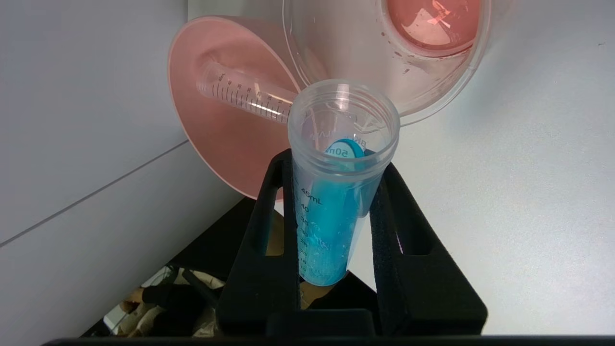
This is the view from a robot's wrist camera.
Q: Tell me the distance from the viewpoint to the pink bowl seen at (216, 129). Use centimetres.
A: 29.7
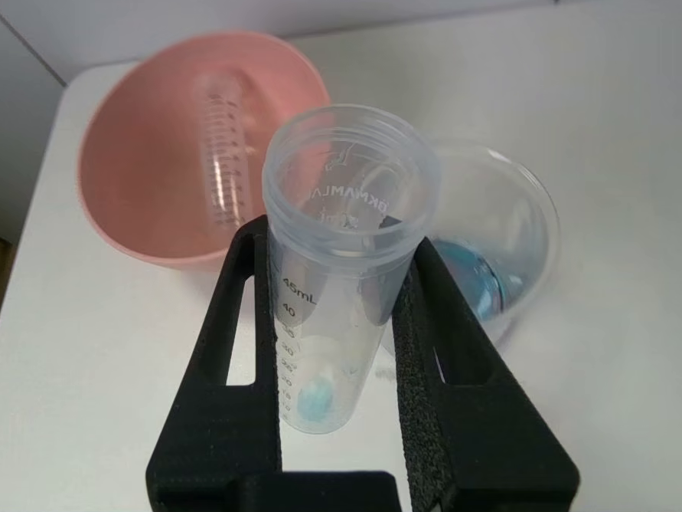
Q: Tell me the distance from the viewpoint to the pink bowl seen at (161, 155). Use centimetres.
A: 31.9
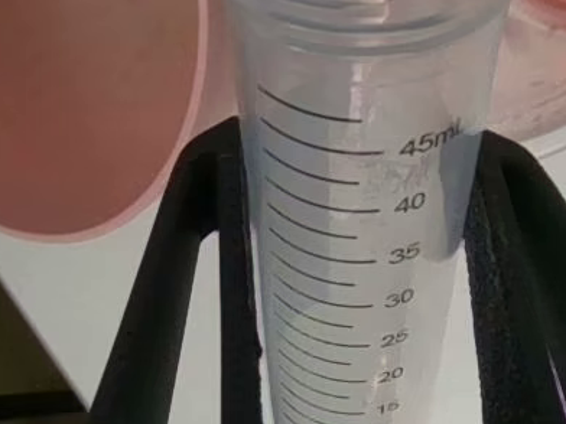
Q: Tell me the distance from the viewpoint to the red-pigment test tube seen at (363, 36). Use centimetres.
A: 9.6
